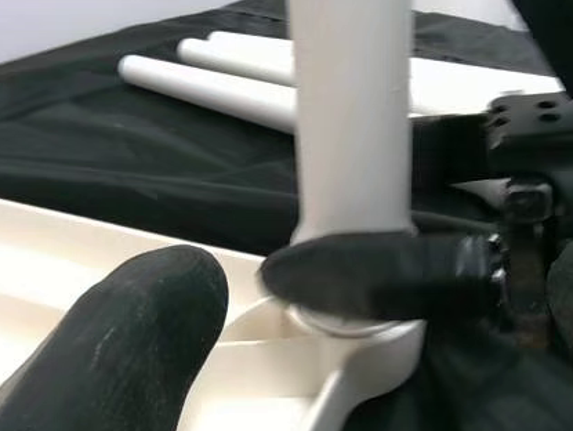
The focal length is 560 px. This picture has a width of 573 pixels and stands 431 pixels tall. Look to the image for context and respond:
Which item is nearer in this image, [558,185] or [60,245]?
[558,185]

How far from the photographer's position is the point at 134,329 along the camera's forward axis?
0.070m

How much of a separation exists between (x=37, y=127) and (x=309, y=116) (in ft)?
1.161

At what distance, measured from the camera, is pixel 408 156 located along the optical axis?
158 millimetres

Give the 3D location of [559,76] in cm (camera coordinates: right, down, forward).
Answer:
(6.3, -3.2, 12.5)

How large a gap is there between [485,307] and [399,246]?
1.05 inches

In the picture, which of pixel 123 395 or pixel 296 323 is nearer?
pixel 123 395

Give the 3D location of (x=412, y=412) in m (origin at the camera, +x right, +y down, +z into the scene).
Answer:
(0.047, 0.073, 0.203)

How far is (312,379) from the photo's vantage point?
0.638 ft

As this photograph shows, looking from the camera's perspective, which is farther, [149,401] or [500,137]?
[500,137]

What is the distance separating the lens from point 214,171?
0.357m

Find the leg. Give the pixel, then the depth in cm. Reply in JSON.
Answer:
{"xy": [348, 71], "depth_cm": 14.0}

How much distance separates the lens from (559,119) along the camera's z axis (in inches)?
5.79

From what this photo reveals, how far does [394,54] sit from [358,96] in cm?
1.4

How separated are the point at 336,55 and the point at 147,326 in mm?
91

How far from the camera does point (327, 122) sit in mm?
148

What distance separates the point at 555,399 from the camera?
0.200m

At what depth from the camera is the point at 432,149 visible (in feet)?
0.593
